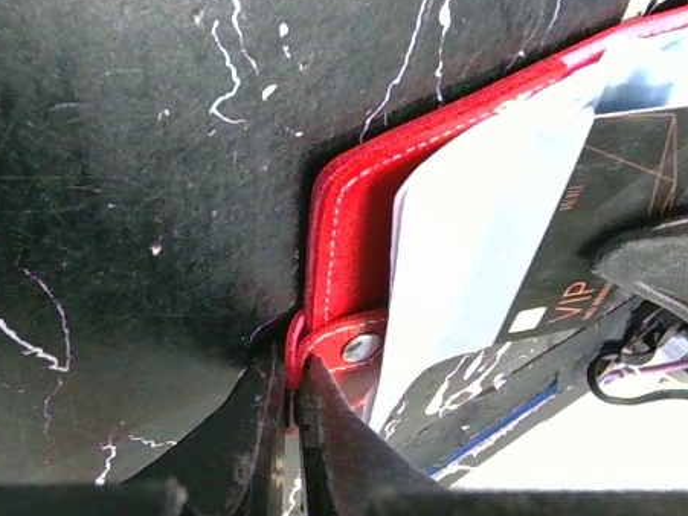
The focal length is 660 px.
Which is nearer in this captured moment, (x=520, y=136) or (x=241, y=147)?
(x=241, y=147)

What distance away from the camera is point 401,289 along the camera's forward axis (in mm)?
135

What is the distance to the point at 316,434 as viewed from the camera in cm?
9.3

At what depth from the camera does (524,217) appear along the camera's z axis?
15.3cm

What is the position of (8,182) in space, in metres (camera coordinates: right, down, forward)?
(-0.040, -0.009, 0.076)

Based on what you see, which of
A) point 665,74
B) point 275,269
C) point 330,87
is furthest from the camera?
point 665,74

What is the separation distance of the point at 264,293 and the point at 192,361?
0.020 metres

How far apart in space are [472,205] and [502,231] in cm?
2.0

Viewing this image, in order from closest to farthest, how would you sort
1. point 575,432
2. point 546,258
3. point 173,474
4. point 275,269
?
point 173,474
point 275,269
point 546,258
point 575,432

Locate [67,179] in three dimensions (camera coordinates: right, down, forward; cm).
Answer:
(-3.5, -1.0, 8.1)

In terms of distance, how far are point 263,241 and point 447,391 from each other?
163mm

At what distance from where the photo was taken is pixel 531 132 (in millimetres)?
132

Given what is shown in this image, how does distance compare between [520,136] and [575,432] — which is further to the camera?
[575,432]

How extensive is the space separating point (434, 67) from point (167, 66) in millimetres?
50

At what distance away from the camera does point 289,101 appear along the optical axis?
0.097 meters

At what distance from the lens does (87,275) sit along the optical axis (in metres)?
0.094

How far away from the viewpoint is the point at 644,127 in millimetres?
156

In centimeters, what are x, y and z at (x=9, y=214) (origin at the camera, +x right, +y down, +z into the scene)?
(-4.1, -0.5, 7.9)

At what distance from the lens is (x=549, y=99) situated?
130 mm

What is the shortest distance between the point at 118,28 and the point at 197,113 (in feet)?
0.057

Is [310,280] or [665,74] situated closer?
[310,280]

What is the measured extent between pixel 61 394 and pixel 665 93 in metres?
0.147

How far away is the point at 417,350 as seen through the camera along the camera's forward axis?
0.538ft
